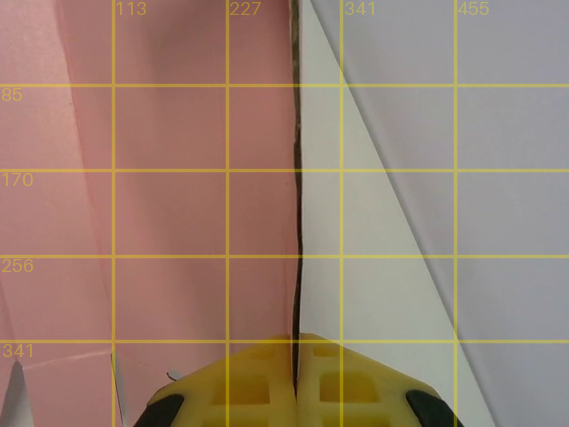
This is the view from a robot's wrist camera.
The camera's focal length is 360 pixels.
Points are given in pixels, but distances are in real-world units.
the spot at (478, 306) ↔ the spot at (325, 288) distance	232 mm
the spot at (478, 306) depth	432 mm
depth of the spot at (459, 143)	404 mm
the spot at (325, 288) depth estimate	320 mm
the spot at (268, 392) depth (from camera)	69 mm
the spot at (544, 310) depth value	382 mm
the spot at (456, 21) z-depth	378 mm
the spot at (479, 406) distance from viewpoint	426 mm
